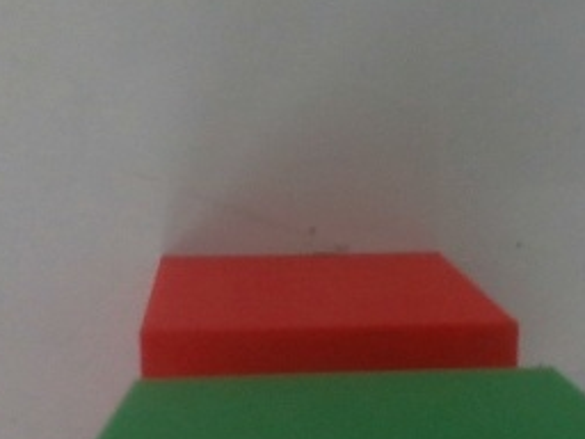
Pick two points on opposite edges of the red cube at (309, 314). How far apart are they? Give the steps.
True size ≈ 5.3 cm
Edges: (144, 317), (503, 311)
Size in the image = √((503 − 144)² + (317 − 311)²) = 359 px
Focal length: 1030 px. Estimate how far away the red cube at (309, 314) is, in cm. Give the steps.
Depth = focal length × true size / size in the image = 1030 × 5.3 / 359 = 15.2 cm
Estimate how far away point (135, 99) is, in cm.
17.0
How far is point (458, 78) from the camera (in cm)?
17.5
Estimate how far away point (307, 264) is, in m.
0.173
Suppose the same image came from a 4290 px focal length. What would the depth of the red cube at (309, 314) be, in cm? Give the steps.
Depth = focal length × true size / size in the image = 4290 × 5.3 / 359 = 63.3 cm
